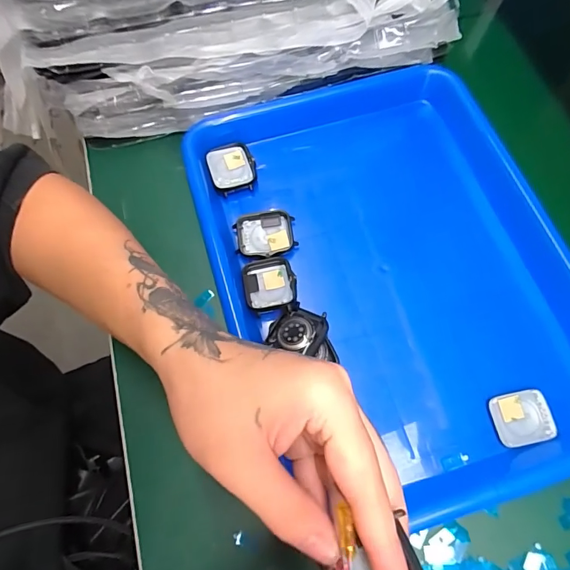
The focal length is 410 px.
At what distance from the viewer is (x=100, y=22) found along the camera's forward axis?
0.992 feet

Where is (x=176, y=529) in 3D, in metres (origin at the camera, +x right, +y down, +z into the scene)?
(-0.070, 0.157, 0.263)

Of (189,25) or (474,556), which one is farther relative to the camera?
(189,25)

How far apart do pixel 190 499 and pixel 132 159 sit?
0.967 feet

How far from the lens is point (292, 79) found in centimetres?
35.1

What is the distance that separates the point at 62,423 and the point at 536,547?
1.213 feet

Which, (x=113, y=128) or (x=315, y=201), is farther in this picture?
(x=315, y=201)

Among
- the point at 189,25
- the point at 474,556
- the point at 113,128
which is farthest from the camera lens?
the point at 113,128

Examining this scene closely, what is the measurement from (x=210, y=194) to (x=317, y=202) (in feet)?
0.546

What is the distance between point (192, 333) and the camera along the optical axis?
0.680 feet

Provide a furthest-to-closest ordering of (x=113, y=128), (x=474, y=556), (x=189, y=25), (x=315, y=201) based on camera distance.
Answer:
1. (x=315, y=201)
2. (x=113, y=128)
3. (x=189, y=25)
4. (x=474, y=556)

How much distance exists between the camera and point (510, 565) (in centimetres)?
25.4

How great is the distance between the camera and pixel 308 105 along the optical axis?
0.356 meters

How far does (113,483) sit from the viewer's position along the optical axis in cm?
37.7

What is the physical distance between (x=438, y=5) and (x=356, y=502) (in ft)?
1.189

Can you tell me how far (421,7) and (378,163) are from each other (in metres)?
0.142

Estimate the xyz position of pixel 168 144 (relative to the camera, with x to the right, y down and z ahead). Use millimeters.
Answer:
(-108, -131, 382)

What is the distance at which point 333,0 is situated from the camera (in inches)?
12.23

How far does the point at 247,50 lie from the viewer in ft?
1.061

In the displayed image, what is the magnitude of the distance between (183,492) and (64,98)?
0.315m

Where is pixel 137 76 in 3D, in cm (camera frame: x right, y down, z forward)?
(-11.7, -16.5, 32.5)

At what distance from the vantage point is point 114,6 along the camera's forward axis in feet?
0.979

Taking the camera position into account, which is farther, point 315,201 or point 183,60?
point 315,201
